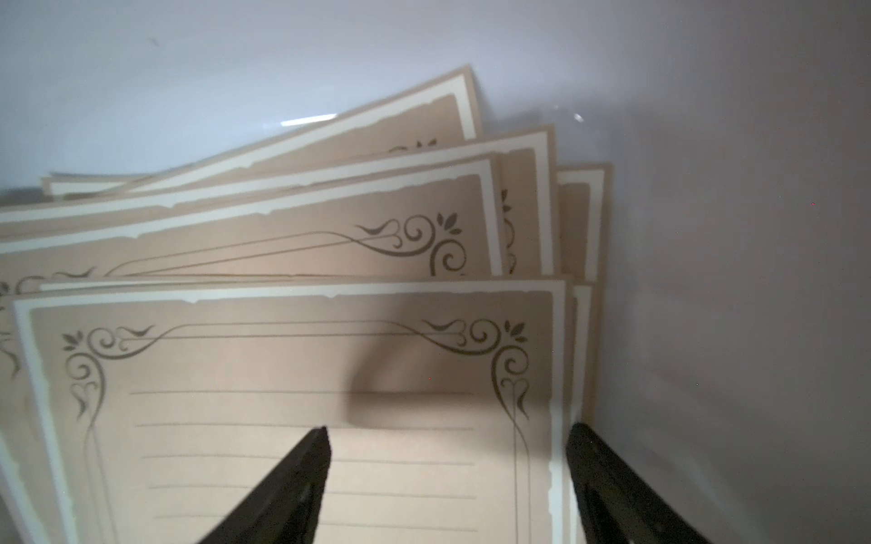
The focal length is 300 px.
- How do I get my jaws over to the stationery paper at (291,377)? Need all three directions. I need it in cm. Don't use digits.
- left five centimetres / up one centimetre / forward one centimetre
